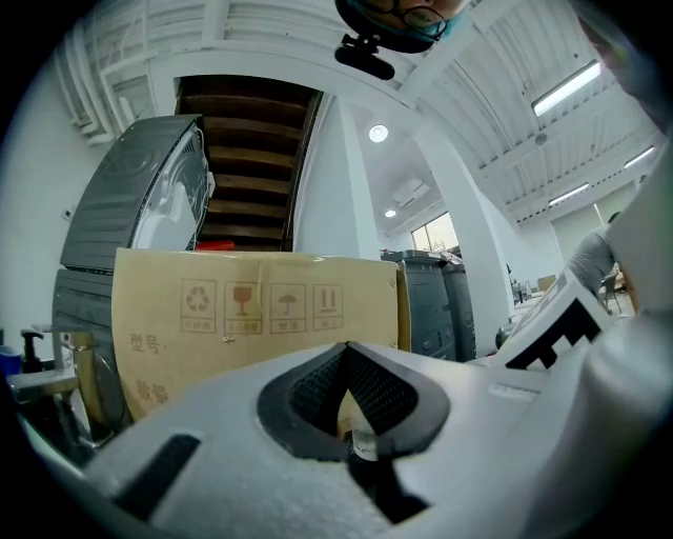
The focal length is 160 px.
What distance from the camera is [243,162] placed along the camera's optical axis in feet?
3.740

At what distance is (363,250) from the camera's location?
1.802 feet

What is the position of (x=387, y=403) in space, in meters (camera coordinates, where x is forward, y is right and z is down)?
(0.065, 0.024, 0.071)

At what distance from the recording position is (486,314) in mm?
737

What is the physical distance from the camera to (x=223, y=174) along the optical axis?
1.190m

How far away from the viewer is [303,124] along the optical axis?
112.1cm

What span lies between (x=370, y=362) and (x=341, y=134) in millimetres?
1059

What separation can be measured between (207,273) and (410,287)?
2.475 ft

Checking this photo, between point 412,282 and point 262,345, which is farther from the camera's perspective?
point 412,282

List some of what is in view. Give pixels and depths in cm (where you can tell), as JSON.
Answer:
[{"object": "bright window", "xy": [434, 234]}, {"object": "dark wooden staircase", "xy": [248, 136], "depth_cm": 102.2}]

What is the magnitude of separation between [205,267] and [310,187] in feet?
4.541

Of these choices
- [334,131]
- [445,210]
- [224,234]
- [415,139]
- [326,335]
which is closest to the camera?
[326,335]

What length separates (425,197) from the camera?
538.8 cm

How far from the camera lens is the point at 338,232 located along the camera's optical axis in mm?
714

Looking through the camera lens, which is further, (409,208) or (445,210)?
(409,208)

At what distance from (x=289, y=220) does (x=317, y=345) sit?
1.673m

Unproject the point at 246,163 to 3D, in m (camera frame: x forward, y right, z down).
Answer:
(1.160, -0.847, -0.934)

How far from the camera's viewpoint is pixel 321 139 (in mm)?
1158
